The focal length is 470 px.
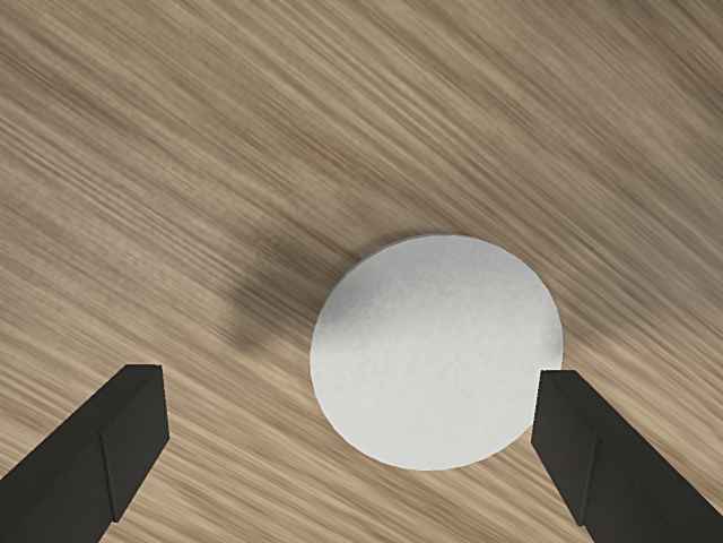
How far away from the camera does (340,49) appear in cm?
14.2

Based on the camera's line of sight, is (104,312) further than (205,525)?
No

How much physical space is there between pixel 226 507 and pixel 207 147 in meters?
0.14

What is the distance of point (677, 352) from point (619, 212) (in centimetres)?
6.1

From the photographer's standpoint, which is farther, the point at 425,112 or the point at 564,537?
the point at 564,537

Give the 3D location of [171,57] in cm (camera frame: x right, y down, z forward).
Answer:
(-5.7, -6.4, 14.0)

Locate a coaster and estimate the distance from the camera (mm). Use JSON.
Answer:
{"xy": [434, 351], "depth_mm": 165}

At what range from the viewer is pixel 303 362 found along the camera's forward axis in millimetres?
168

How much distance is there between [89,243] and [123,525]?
4.39 inches

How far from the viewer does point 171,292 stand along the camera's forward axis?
0.16m

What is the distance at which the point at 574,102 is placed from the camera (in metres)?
0.15

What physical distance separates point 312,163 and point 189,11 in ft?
0.18

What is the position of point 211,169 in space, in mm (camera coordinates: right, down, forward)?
(-48, -33, 149)

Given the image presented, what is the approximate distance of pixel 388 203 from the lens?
15.5cm

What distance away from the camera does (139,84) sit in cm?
14.2

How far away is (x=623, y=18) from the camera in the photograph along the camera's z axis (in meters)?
0.14

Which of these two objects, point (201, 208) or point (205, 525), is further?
point (205, 525)

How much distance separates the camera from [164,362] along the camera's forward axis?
0.17 m
